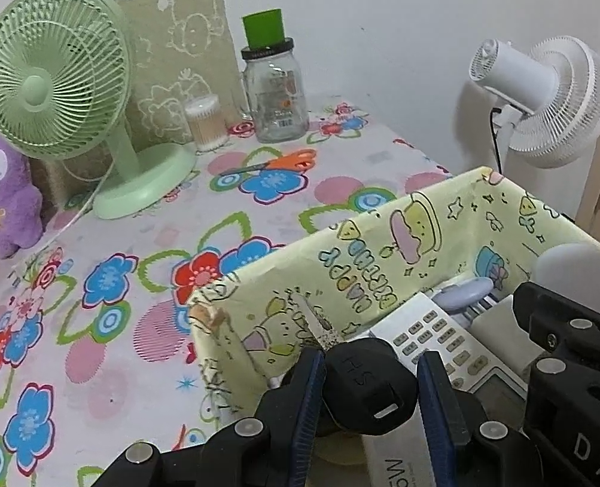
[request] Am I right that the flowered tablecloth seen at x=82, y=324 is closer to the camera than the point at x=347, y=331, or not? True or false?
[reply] false
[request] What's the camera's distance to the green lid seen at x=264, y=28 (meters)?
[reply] 0.415
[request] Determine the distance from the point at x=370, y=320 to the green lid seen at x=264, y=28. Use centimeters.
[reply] 38.7
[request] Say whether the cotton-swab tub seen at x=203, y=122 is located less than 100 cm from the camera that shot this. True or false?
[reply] true
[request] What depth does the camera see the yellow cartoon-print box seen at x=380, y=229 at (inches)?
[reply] 7.7
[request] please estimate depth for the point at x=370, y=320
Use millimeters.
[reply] 228
